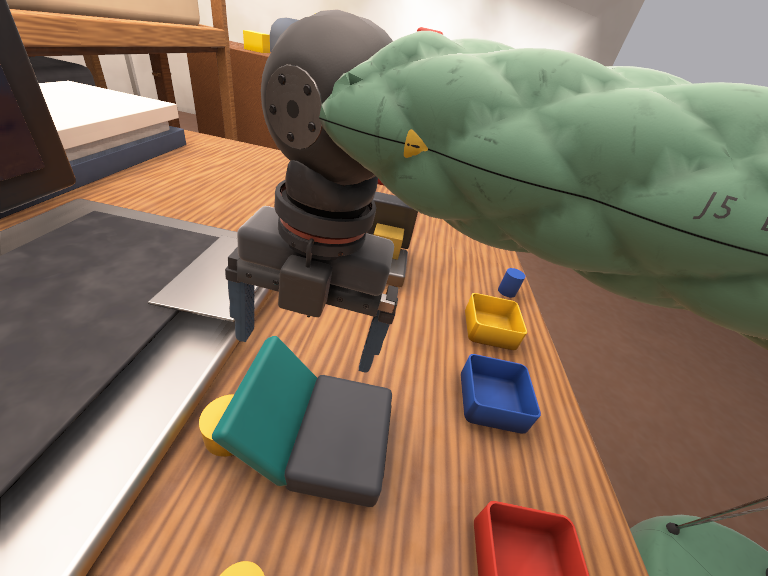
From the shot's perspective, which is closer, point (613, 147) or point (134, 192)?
point (613, 147)

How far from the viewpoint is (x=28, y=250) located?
1.621 ft

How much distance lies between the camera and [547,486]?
40.2cm

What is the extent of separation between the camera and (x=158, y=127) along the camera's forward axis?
985 millimetres

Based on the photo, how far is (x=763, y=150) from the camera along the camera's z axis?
104 millimetres

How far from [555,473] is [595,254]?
400 millimetres

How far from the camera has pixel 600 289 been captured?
2331 mm

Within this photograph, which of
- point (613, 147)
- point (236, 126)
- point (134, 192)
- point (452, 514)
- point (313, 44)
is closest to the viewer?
point (613, 147)

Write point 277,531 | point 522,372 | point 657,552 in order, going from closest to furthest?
point 277,531 < point 522,372 < point 657,552

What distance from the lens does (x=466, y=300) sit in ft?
2.22

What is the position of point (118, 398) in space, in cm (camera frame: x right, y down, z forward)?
(-29.8, 12.4, 37.1)

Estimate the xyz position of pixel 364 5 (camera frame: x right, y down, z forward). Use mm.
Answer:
(-191, -2764, 3235)

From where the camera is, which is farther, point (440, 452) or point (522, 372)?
point (522, 372)

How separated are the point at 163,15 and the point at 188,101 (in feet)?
7.77

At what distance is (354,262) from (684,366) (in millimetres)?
2341

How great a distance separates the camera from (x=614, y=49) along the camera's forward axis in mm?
3211

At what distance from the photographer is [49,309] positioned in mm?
416

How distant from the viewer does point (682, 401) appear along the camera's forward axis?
159.9 cm

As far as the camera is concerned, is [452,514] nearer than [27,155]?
Yes

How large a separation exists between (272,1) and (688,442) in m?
4.66

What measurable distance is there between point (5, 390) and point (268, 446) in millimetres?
269

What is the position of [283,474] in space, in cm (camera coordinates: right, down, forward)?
(-10.1, 18.8, 33.3)

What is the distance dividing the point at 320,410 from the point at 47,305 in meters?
0.38
